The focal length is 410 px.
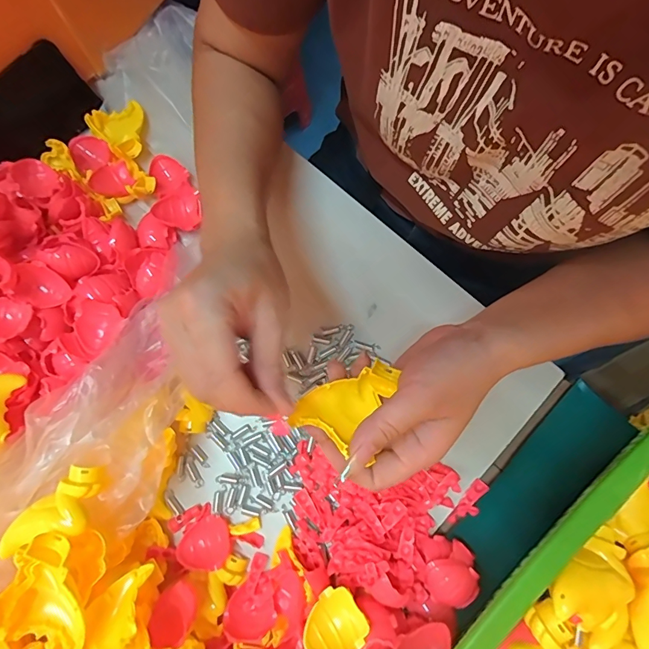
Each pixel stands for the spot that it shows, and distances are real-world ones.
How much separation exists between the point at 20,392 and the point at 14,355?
0.030 m

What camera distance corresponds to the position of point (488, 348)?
24.7 centimetres

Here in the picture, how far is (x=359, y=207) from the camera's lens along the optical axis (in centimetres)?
42.2

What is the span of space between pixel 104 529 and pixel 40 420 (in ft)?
0.303

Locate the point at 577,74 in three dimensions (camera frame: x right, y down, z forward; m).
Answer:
(0.135, -0.133, 0.221)

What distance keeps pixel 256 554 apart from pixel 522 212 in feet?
1.113

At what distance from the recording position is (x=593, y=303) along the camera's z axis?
0.288 m

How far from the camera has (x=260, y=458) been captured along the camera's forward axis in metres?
0.356

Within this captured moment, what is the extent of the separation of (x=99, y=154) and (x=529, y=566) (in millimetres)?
509

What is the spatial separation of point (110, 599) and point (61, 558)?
56mm

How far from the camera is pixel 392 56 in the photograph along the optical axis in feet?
0.842

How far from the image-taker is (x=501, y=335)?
25.4cm

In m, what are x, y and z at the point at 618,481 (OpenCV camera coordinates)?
(0.190, 0.101, 0.272)

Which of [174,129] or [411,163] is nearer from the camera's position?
[411,163]

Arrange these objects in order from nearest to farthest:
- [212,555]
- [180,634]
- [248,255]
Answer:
[248,255]
[180,634]
[212,555]

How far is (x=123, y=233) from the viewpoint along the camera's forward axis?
1.210ft

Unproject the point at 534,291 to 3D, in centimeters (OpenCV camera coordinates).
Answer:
(15.1, -2.4, 29.9)

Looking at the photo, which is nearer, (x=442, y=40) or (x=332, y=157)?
(x=442, y=40)

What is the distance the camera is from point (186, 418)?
344mm

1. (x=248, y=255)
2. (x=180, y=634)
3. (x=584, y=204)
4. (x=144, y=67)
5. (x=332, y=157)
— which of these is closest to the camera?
(x=248, y=255)

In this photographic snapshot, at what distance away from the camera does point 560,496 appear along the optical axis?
1.160ft

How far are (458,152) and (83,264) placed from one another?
12.83 inches
